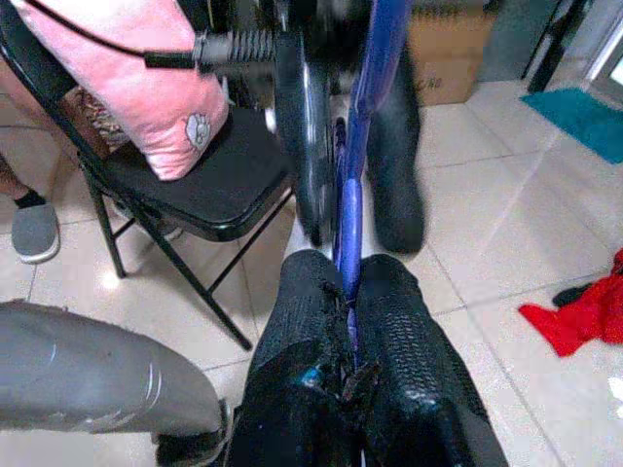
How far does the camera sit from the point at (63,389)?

0.285 m.

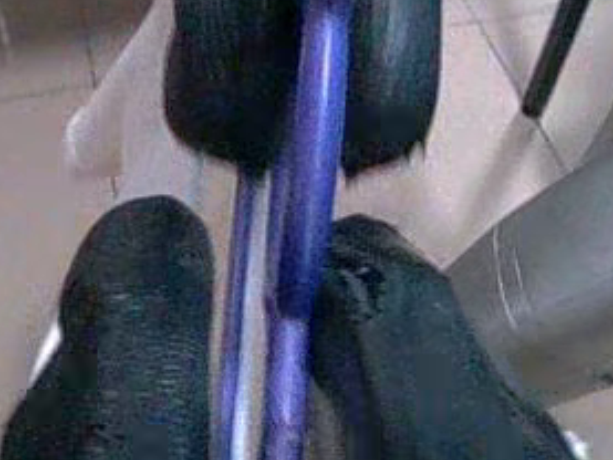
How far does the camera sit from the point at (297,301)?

0.082 m.

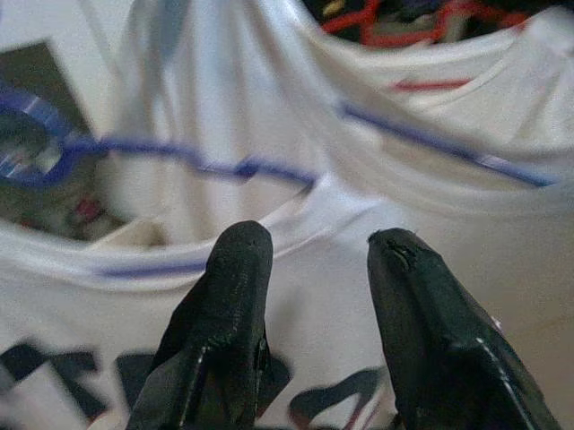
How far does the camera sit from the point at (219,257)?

0.078 m.

